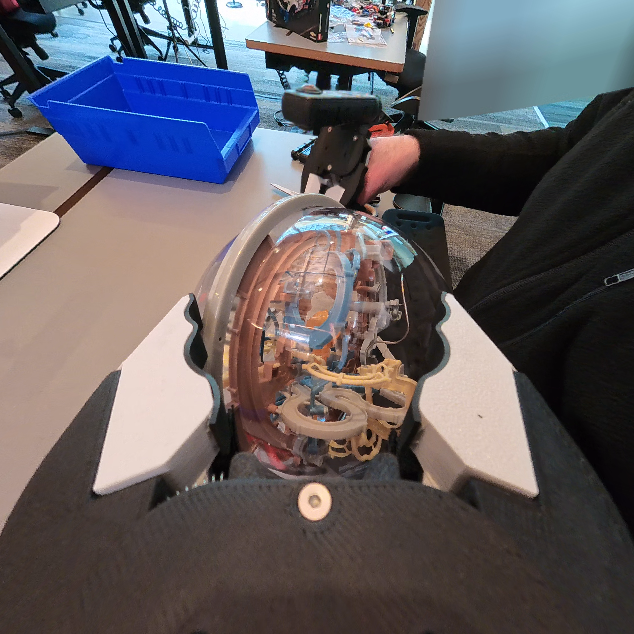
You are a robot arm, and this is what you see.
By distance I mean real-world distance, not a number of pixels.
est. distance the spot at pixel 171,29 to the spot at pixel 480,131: 278.1cm.
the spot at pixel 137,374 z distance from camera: 8.1cm.
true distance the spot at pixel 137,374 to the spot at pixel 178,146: 48.4cm.
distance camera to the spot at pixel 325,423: 11.9cm.
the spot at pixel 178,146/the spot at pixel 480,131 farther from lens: The spot at pixel 480,131.
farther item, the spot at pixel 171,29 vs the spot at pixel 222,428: The spot at pixel 171,29.
